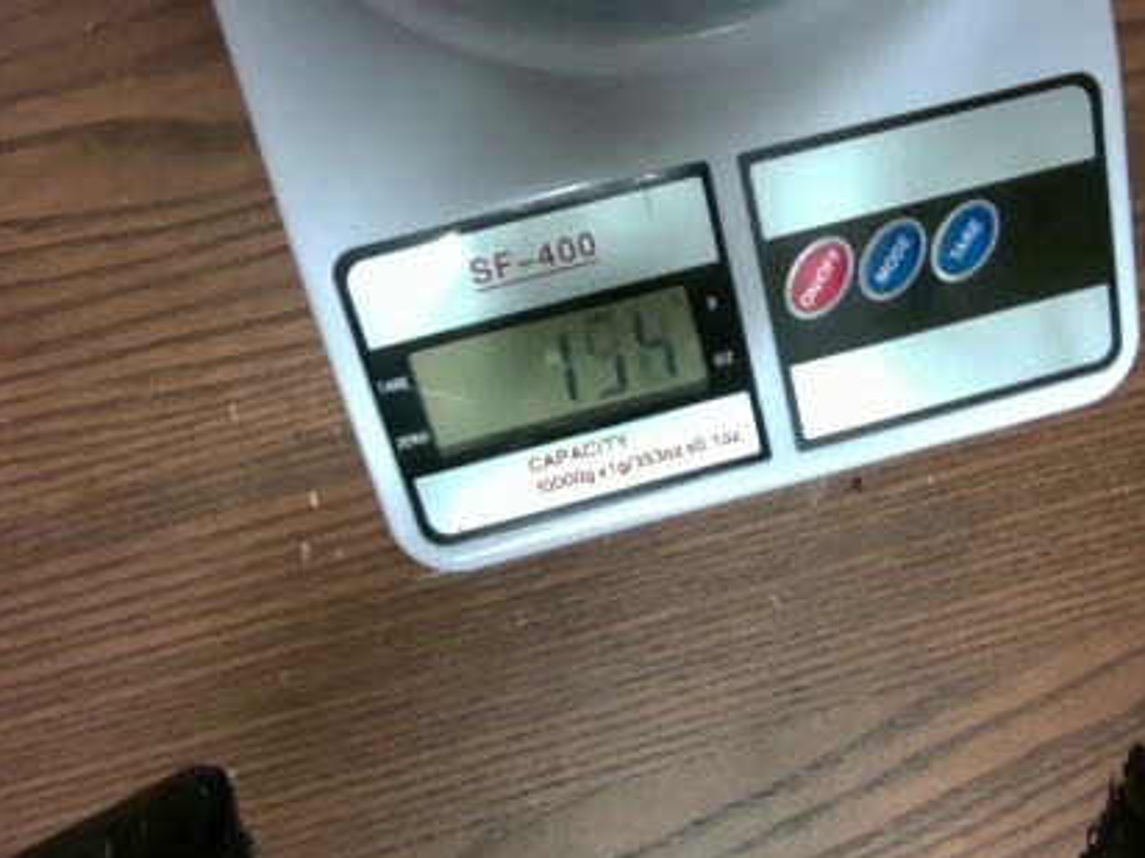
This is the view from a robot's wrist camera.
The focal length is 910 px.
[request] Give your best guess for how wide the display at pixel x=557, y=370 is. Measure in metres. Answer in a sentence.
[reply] Width-wise, the display at pixel x=557, y=370 comes in at 0.019 m.
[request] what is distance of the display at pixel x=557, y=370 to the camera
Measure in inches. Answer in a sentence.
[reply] The display at pixel x=557, y=370 lies at roughly 6.5 in from the camera.
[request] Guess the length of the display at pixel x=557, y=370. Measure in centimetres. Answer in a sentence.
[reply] The estimated length of the display at pixel x=557, y=370 is 5.1 cm.
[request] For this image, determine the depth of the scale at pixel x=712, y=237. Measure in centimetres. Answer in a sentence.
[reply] In this image, the depth of the scale at pixel x=712, y=237 is roughly 16.2 cm.
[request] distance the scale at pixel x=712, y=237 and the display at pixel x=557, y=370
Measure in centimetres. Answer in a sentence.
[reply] A string stretched from the scale at pixel x=712, y=237 to the display at pixel x=557, y=370 would measure 3.7 cm.
